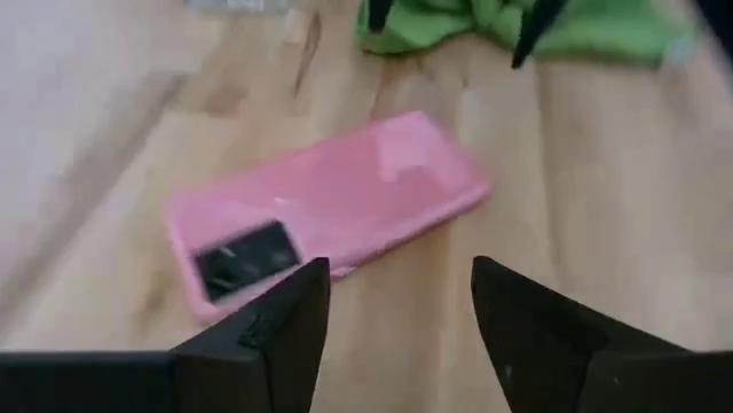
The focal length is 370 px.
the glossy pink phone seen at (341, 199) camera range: 19 centimeters.
